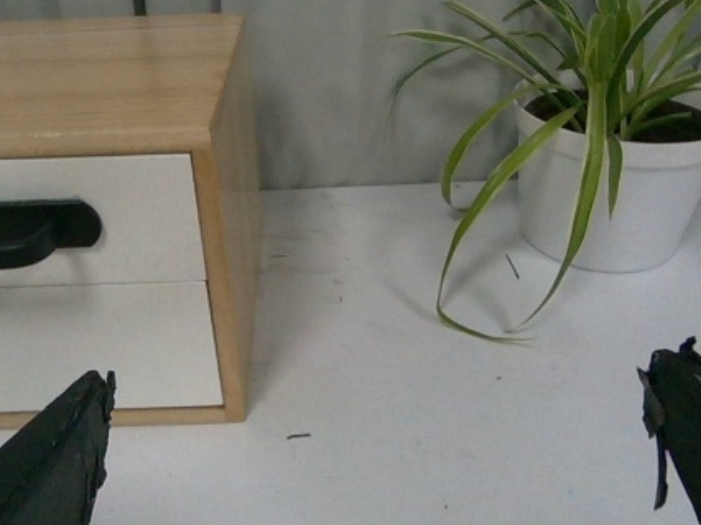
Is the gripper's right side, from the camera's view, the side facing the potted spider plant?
yes
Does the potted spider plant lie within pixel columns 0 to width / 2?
no
